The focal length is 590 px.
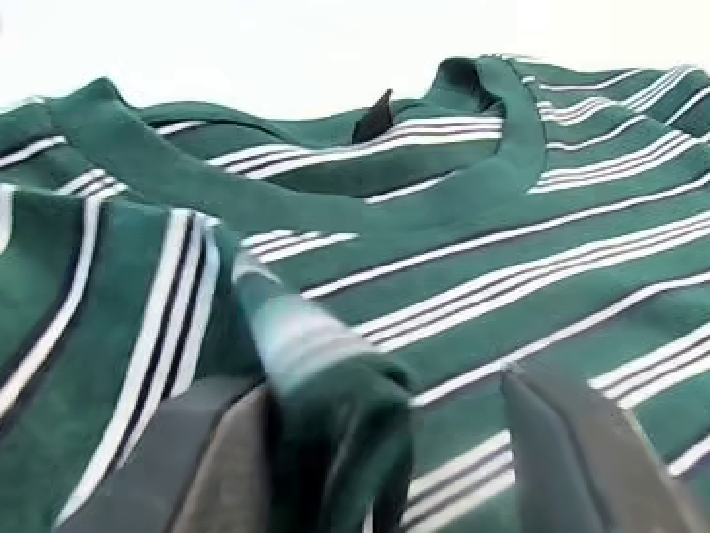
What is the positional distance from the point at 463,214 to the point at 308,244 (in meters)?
0.052

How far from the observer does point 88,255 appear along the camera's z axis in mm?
118

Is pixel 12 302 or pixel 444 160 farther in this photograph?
pixel 444 160

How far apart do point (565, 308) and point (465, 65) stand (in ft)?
0.468

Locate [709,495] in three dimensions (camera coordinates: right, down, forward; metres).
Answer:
(0.072, 0.047, 0.115)

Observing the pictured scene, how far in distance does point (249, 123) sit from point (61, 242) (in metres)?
0.085

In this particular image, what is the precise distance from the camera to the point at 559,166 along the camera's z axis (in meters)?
0.215

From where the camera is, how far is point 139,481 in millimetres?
59

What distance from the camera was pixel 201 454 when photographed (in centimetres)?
6.2

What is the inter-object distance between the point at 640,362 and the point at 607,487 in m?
0.096

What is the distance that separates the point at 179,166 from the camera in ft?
0.551

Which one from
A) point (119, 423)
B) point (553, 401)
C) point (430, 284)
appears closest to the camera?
point (553, 401)

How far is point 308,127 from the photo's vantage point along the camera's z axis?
20.1 centimetres

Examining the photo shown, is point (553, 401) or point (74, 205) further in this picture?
point (74, 205)

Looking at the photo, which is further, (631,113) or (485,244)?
(631,113)

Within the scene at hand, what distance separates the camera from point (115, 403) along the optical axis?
0.107 m

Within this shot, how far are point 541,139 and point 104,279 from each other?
169 millimetres

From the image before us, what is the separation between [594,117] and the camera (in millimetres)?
253

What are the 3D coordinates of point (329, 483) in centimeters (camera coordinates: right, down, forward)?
(-0.3, 3.0, 7.8)

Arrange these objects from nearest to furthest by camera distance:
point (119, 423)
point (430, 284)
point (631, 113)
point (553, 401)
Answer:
point (553, 401)
point (119, 423)
point (430, 284)
point (631, 113)

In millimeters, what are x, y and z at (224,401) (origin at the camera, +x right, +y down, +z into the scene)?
(-16, 16, 71)

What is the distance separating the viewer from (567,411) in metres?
0.067

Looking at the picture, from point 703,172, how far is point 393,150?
131mm
